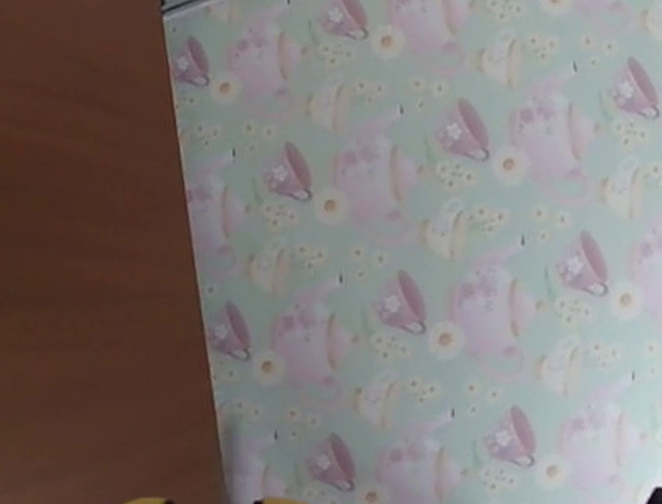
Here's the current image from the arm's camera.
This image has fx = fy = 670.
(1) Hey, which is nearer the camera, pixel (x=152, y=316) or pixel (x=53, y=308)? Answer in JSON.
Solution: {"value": "pixel (x=53, y=308)"}
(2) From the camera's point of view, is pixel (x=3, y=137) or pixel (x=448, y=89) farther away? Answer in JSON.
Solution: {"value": "pixel (x=448, y=89)"}
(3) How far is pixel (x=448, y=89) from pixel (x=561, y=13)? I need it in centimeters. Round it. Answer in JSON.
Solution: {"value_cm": 16}
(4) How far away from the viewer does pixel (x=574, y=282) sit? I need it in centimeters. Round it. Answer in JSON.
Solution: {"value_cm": 66}
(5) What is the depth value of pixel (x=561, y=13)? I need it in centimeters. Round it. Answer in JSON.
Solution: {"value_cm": 66}
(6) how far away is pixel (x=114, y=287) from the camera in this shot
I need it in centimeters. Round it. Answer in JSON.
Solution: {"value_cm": 54}
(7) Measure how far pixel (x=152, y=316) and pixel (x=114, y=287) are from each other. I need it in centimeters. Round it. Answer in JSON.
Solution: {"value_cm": 6}
